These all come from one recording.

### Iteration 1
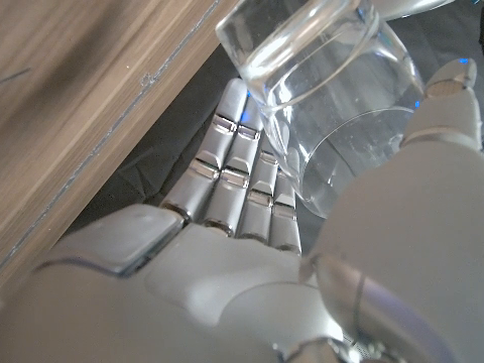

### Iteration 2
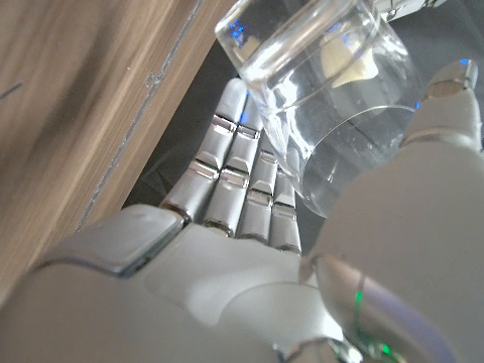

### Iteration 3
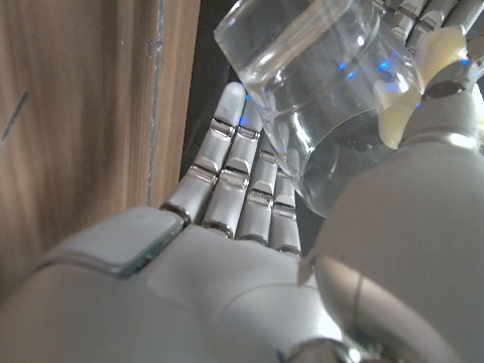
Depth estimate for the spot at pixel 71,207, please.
15.6 centimetres

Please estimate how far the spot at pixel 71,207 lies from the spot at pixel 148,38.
16.3 centimetres

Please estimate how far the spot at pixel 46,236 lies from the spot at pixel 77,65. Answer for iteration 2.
16.1 centimetres

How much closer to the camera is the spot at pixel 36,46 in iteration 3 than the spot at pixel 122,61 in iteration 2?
6.8 centimetres

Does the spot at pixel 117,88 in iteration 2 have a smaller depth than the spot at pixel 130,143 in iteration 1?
Yes

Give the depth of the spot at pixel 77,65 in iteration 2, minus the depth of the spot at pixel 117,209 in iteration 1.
-42.1 centimetres

